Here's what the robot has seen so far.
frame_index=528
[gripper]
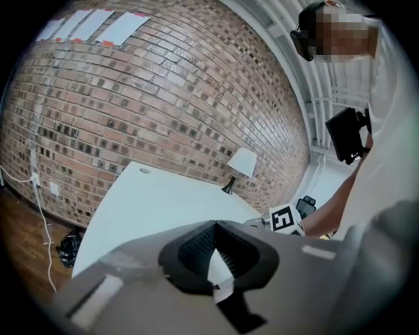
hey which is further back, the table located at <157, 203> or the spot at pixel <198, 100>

Seen from the camera, of the table located at <157, 203> and the spot at pixel <198, 100> the further one is the spot at pixel <198, 100>.

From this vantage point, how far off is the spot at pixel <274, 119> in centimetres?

The distance between the lens and the spot at pixel <274, 119> is 92.4 cm.

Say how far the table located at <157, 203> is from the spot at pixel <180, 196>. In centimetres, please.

The table located at <157, 203> and the spot at pixel <180, 196> are 11.9 cm apart.

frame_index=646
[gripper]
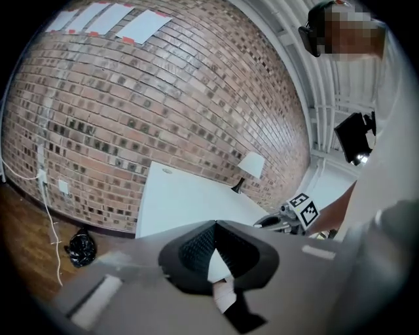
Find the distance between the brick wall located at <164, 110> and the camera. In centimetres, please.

Measured from the camera, the brick wall located at <164, 110> is 46.7 cm away.

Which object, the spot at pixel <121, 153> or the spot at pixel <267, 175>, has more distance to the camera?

Of the spot at pixel <121, 153> and the spot at pixel <267, 175>, the camera is farther from the spot at pixel <267, 175>.

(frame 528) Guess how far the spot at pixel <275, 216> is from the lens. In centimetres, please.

The estimated depth of the spot at pixel <275, 216> from the camera is 20.4 cm.

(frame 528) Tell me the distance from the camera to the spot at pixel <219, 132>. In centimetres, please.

The spot at pixel <219, 132> appears at a camera distance of 68.3 cm.

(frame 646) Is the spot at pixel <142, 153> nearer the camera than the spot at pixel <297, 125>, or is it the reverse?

Of the spot at pixel <142, 153> and the spot at pixel <297, 125>, the shallower in depth is the spot at pixel <142, 153>.

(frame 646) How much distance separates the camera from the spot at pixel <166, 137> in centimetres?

The estimated depth of the spot at pixel <166, 137> from the camera is 52.8 cm.

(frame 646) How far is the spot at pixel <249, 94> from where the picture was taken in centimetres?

Measured from the camera, the spot at pixel <249, 94> is 65.6 cm away.

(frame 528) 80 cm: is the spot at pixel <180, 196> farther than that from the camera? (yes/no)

No

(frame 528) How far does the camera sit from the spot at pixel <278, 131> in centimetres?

The estimated depth of the spot at pixel <278, 131> from the camera is 102.7 cm.

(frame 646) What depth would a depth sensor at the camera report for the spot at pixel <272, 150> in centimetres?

The camera's distance to the spot at pixel <272, 150> comes out to 107.7 cm.

